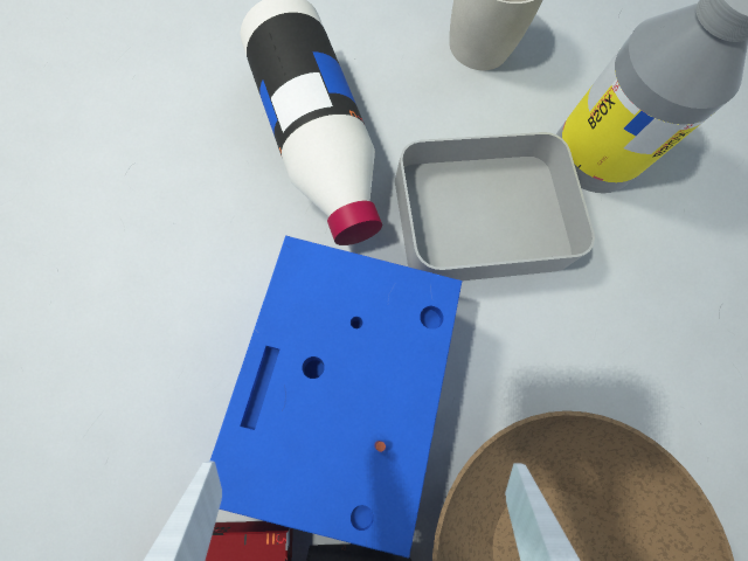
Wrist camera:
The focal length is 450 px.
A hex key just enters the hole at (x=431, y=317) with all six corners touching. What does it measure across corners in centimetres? 1.2
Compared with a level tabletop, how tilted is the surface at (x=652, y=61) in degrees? 54
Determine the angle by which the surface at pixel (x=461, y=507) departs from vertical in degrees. 44
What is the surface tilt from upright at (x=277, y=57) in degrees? 63
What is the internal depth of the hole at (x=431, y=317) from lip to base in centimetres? 0.8
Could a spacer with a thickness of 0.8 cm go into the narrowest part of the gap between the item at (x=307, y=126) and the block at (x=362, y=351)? Yes.
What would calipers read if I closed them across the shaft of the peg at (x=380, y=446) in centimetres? 0.4
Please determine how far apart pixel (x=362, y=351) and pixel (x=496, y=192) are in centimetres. 15.9
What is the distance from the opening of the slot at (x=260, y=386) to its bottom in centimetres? 0.6
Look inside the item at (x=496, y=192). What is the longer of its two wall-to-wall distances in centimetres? 11.0
